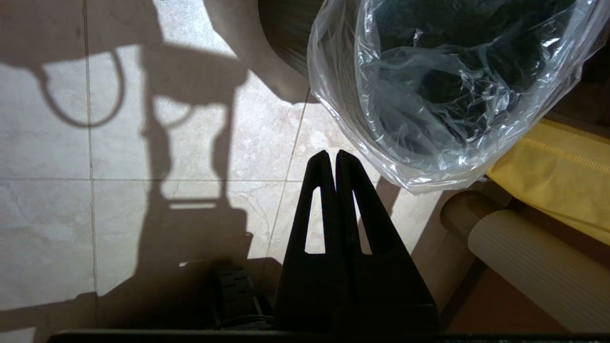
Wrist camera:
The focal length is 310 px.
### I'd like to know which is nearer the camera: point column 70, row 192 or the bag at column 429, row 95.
bag at column 429, row 95

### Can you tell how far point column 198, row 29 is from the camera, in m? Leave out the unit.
0.417

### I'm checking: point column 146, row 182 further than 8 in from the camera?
yes

